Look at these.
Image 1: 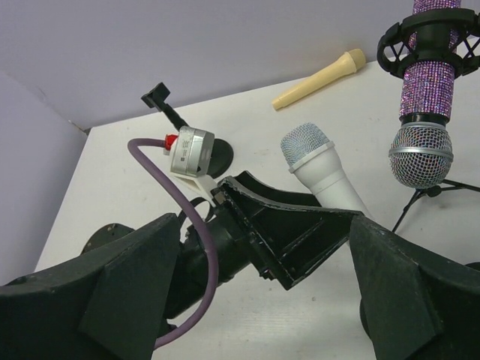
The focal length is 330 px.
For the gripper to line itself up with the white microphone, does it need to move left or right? right
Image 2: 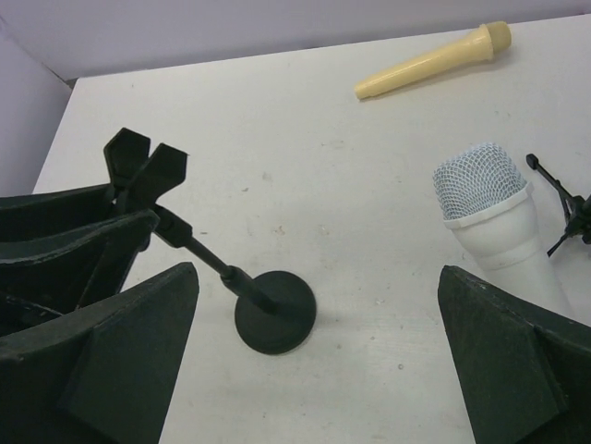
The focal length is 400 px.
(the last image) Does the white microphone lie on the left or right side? right
